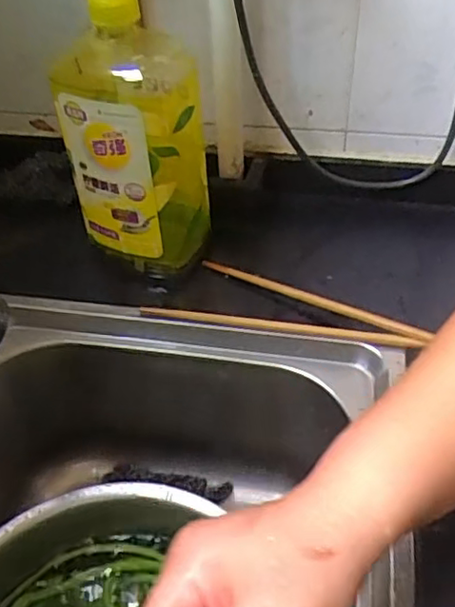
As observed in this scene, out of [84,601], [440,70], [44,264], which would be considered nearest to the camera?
[84,601]

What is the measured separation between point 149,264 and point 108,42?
0.20 m

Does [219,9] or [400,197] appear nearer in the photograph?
[219,9]

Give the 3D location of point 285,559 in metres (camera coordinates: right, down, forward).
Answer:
(0.023, 0.100, 0.248)

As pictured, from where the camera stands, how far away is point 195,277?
1.882ft

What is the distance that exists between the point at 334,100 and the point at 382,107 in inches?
1.82

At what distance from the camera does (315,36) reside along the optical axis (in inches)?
21.56

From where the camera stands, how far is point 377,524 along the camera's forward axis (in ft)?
0.86

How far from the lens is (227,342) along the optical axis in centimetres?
52.3

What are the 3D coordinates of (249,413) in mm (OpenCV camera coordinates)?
(20, 97, 553)

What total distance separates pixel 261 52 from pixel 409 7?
13.5 cm

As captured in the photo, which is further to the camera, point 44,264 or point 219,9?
point 44,264

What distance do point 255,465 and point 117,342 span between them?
0.570 feet

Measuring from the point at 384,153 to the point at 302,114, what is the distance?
9.2cm

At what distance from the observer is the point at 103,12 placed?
1.426ft

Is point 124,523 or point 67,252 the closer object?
point 124,523

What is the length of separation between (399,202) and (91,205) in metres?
0.30

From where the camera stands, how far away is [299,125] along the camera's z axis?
0.62 meters

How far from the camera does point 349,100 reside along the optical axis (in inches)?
23.43

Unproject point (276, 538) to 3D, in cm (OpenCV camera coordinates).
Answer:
(2.0, 9.4, 25.5)

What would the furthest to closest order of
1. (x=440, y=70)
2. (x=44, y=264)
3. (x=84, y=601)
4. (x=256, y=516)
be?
1. (x=44, y=264)
2. (x=440, y=70)
3. (x=84, y=601)
4. (x=256, y=516)

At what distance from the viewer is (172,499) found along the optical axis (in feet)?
1.66

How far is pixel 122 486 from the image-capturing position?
1.686 feet
